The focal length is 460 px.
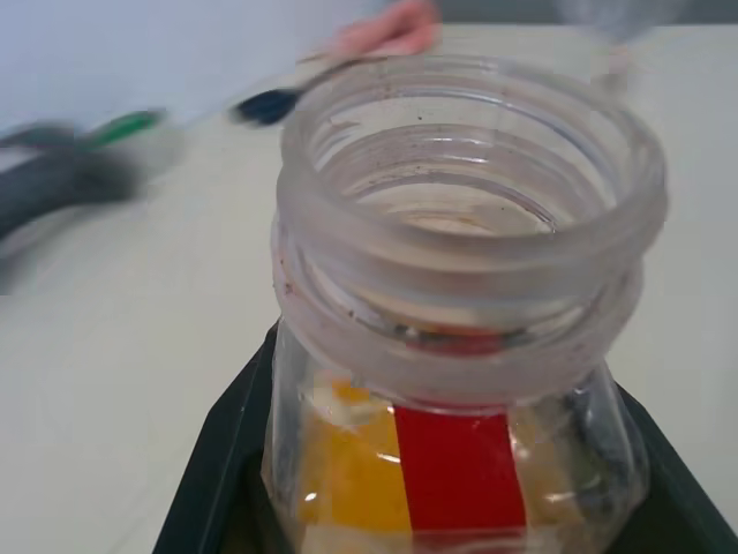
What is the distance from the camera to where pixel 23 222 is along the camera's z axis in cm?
41.6

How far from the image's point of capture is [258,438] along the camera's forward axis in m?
0.066

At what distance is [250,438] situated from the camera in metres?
0.065

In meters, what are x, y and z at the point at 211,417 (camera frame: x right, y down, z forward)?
(-0.026, 0.021, 0.072)

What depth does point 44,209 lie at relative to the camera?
42.3 cm

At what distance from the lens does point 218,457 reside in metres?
0.062

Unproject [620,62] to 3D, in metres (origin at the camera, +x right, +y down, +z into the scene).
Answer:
(0.229, -0.204, 0.415)

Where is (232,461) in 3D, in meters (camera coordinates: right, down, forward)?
(-0.019, 0.024, 0.062)

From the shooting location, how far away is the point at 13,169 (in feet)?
1.280

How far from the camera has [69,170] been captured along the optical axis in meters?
0.422

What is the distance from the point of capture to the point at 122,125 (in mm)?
498

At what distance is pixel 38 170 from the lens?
404mm
